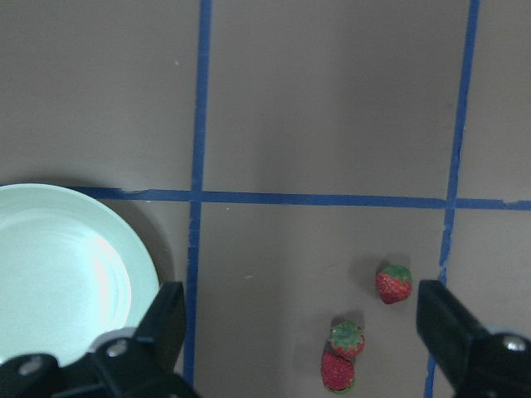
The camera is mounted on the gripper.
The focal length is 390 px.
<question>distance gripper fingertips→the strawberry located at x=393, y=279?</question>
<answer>Around 0.214 metres.</answer>
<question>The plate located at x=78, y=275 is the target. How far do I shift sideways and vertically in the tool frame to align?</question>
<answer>Left: 0.182 metres, down: 0.064 metres.</answer>
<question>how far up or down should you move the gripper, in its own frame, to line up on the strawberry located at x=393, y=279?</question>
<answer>Down: 0.072 metres.</answer>
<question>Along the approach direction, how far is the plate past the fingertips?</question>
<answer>Around 0.161 metres.</answer>
